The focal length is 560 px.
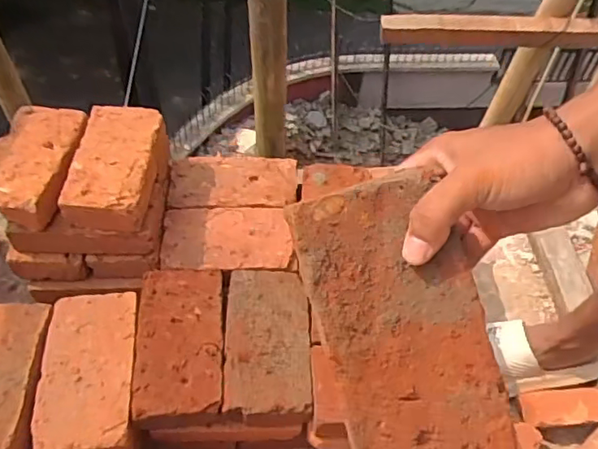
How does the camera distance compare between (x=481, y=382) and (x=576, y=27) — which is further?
(x=576, y=27)

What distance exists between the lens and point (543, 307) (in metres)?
0.959

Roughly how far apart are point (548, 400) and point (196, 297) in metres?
0.521

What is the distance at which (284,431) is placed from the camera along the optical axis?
68.0 cm

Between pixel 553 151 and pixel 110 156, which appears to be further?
pixel 110 156

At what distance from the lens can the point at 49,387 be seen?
0.635m

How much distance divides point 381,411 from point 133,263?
0.511 metres

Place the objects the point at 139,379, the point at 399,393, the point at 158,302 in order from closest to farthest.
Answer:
the point at 399,393
the point at 139,379
the point at 158,302

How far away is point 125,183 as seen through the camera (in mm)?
706

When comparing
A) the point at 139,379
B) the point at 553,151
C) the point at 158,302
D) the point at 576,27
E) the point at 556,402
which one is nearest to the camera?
the point at 553,151

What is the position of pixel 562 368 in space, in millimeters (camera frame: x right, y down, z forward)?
(397, 217, 838)

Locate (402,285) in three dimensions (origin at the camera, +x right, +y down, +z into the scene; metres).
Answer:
(0.063, 0.037, 0.336)

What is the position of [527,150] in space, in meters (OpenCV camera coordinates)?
(0.128, -0.041, 0.311)

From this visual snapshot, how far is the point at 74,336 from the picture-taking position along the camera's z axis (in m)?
0.673

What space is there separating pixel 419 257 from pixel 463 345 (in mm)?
65

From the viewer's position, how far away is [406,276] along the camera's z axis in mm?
336

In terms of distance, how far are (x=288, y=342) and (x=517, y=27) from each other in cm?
84.5

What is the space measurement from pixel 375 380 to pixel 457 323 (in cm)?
6.0

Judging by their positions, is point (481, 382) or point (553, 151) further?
point (481, 382)

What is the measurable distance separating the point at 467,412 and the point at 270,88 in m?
0.929

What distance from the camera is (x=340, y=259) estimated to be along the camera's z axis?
1.088 feet

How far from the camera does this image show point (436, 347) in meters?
0.340

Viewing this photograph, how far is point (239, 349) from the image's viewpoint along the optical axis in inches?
26.59
